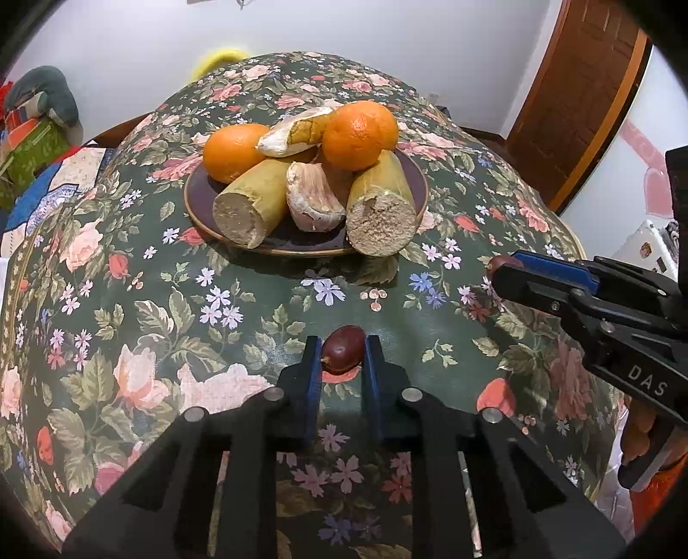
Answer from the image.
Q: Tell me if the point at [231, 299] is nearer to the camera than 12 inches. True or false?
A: true
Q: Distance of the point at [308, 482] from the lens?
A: 3.4 inches, roughly.
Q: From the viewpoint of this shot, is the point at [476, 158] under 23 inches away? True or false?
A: true
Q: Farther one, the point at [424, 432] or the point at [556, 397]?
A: I'd go with the point at [556, 397].
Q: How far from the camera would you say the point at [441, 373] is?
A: The camera is 4.9 inches from the point at [441, 373].
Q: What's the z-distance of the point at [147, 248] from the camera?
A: It's roughly 5.7 inches from the lens.
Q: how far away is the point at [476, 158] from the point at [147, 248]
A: My estimate is 14.3 inches.
